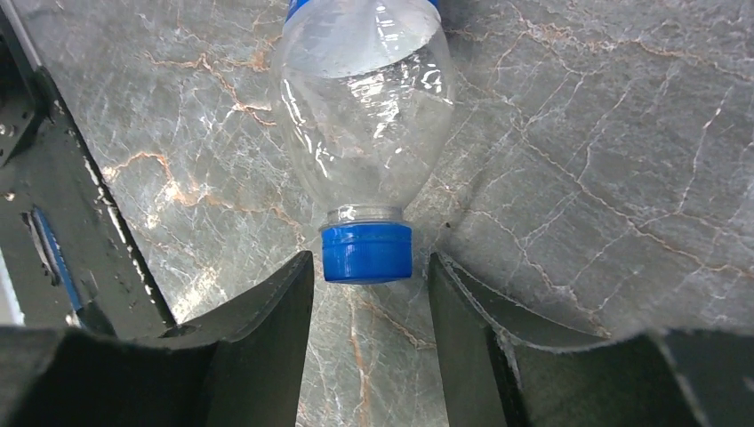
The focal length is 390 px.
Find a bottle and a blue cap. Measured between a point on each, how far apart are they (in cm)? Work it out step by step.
Bottle: pixel (362, 91), depth ≈ 11.7 cm
Blue cap: pixel (364, 248), depth ≈ 11.5 cm
Gap across the image ≈ 4.8 cm
Depth gap = 11.7 - 11.5 = 0.2 cm
Straight-line distance = sqrt(gap across the image^2 + depth gap^2) = sqrt(4.8^2 + 0.2^2) = 4.8 cm
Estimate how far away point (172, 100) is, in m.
0.238
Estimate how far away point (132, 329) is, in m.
0.229
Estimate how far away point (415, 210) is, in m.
0.160
